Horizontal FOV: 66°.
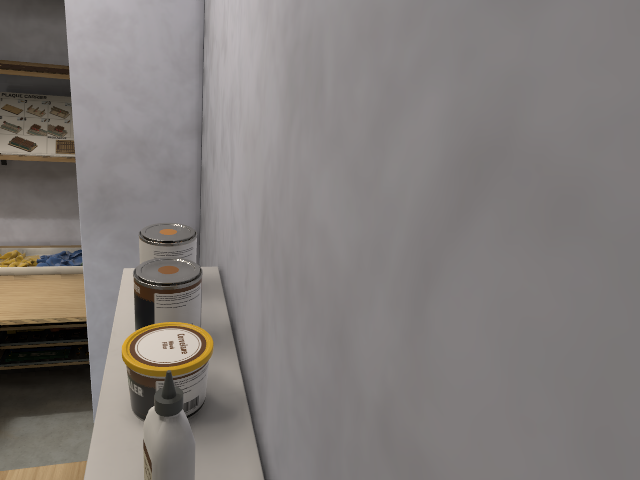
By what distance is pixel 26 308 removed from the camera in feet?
6.878

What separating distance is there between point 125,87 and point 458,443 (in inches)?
62.79

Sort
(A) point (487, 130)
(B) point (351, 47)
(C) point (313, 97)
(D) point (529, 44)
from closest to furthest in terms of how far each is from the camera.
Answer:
(D) point (529, 44), (A) point (487, 130), (B) point (351, 47), (C) point (313, 97)

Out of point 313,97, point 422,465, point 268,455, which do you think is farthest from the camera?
point 268,455

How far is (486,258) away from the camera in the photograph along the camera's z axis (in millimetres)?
180

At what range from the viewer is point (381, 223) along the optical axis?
0.881ft

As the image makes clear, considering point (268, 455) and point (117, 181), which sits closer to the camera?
point (268, 455)

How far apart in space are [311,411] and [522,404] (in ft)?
0.868

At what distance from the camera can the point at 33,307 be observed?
2.109 m

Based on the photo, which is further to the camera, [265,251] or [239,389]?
[239,389]

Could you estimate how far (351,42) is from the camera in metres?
0.311

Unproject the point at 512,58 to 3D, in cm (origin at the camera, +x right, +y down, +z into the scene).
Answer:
(6.4, -6.1, 16.6)

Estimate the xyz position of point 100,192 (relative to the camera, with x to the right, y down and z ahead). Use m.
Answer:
(-0.721, -0.156, 1.635)

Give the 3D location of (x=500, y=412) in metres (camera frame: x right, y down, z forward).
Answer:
(0.063, 0.060, 0.173)

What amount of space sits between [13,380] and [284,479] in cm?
297.3

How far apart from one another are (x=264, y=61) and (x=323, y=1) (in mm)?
237

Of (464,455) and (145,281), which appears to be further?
(145,281)

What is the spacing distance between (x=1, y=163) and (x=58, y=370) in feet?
4.132

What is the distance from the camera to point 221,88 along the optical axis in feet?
3.496

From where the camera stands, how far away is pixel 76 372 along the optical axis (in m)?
2.976

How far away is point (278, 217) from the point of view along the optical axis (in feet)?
1.703

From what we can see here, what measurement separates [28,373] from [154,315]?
2.681 metres

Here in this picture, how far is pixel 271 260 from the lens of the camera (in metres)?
0.555
